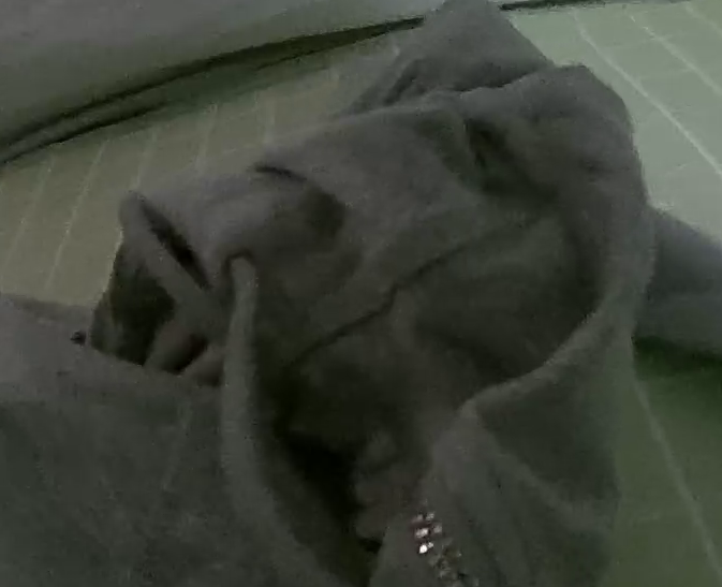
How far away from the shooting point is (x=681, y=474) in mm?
199

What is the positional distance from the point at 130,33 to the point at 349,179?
1.202ft

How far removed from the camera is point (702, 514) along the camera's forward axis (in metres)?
0.187

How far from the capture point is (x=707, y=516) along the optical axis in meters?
0.187

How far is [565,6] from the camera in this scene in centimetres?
49.6

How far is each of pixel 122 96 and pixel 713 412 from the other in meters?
0.428

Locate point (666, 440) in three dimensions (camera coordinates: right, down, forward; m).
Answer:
(0.084, 0.040, 0.209)

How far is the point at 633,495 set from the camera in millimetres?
198

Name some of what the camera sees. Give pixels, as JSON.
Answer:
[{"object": "crumpled grey zip-up hooded sweatshirt", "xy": [322, 356]}]

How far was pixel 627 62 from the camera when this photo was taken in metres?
0.418

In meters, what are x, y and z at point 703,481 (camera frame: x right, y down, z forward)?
(0.090, 0.048, 0.195)

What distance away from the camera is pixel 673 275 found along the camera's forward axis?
232mm

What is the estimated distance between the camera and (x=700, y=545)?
180 millimetres
